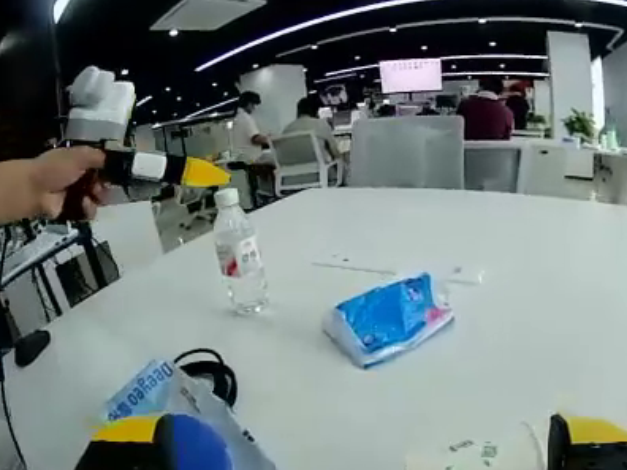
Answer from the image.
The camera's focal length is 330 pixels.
Q: Is the spot at [591, 448] less than 0.02 m away from where the picture was taken?
A: no
Q: depth check: the spot at [532, 235] vs the spot at [523, 361], which is farther
A: the spot at [532, 235]
Q: depth of the spot at [556, 222]
A: approximately 0.643 m
